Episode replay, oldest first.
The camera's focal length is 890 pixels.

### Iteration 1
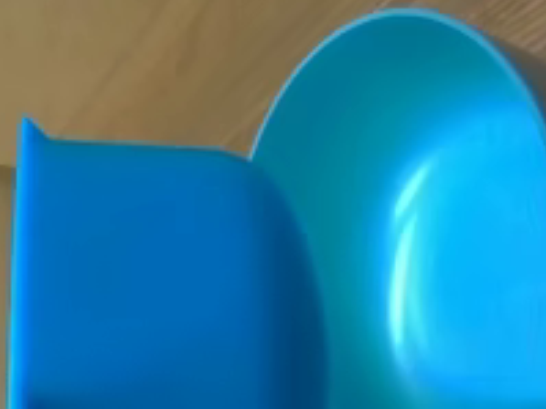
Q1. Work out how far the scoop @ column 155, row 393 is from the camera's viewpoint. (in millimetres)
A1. around 99 millimeters

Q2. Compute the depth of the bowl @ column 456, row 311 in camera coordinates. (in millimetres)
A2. around 343 millimeters

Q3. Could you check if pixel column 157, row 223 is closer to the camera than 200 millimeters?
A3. yes


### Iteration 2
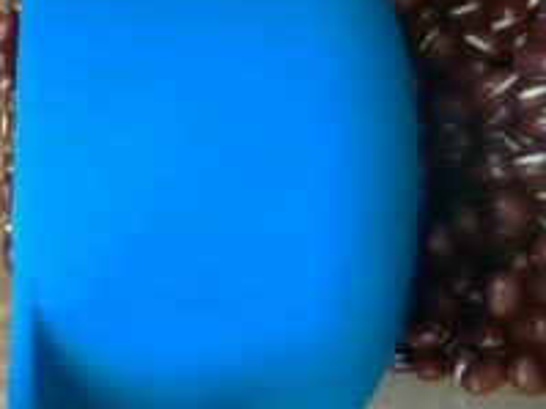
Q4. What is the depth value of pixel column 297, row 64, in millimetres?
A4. around 108 millimeters

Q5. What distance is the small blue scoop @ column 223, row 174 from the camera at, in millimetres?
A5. around 102 millimeters

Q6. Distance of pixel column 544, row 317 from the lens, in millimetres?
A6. around 149 millimeters

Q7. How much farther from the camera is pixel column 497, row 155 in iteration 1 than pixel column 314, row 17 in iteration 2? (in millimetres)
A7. 212 millimeters

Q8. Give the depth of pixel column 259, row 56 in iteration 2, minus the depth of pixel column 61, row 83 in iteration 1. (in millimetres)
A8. -697 millimeters

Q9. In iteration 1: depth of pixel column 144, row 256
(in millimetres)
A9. around 106 millimeters

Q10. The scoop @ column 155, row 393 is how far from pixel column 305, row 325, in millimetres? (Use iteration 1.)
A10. around 22 millimeters

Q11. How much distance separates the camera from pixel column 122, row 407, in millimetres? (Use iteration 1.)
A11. around 98 millimeters

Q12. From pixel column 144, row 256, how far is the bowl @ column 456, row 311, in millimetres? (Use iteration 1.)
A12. around 252 millimeters

